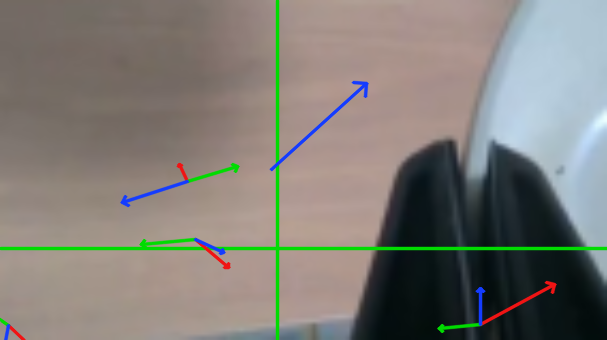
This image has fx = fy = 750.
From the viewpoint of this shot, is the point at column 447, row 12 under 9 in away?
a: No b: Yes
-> a
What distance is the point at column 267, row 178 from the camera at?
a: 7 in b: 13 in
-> b
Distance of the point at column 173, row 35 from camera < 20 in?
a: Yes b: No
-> a
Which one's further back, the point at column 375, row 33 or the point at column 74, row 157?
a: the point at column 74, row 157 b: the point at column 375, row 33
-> b
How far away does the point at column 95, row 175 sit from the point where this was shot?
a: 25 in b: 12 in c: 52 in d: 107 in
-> b
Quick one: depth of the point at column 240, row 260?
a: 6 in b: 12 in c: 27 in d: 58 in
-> b
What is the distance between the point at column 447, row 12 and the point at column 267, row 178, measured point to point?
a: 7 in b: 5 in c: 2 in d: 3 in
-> b
